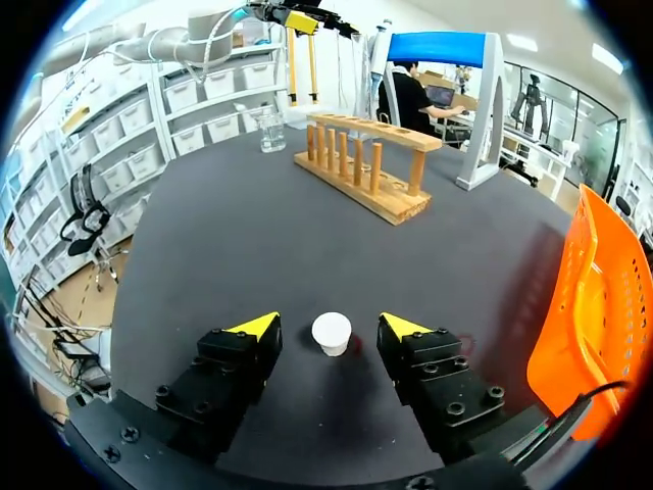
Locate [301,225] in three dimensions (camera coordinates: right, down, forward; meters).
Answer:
(-0.031, -0.014, 0.228)

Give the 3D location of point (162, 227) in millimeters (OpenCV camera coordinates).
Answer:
(-248, -16, 247)

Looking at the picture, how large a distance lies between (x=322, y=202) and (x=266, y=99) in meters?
2.261

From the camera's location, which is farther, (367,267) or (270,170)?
(270,170)

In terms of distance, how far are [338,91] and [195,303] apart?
2820 millimetres

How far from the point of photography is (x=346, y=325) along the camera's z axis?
0.366ft

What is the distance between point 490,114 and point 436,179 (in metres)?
0.142

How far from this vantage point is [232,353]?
2.48 inches

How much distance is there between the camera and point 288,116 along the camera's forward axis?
25.41 inches

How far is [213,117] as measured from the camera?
5.540 ft

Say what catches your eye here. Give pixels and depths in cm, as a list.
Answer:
- stopper [332,334]: 10.8 cm

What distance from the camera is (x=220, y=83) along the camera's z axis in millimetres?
1251

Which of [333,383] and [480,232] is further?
[480,232]

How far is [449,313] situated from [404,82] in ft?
5.734

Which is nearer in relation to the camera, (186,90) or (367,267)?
(367,267)

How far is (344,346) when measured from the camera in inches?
4.44

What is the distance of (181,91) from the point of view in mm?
1095

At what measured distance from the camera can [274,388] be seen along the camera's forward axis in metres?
0.105
